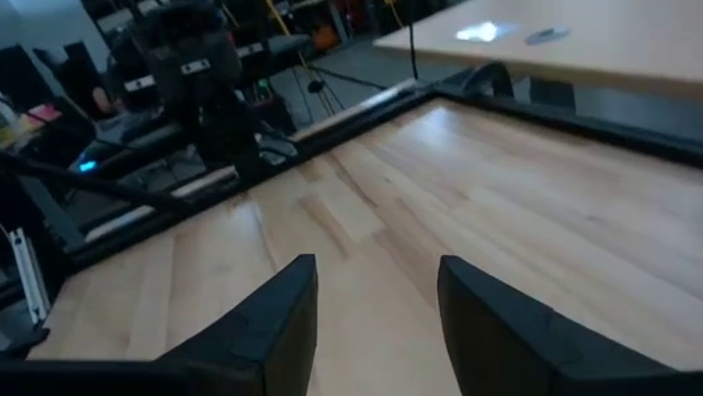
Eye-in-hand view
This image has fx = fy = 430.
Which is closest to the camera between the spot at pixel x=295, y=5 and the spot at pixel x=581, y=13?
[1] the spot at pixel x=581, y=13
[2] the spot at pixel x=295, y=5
1
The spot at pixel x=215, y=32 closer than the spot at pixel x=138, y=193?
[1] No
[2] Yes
2
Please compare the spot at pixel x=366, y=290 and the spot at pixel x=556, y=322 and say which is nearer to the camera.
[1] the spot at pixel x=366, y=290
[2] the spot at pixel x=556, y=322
2
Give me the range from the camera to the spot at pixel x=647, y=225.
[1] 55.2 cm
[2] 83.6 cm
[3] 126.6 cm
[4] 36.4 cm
4
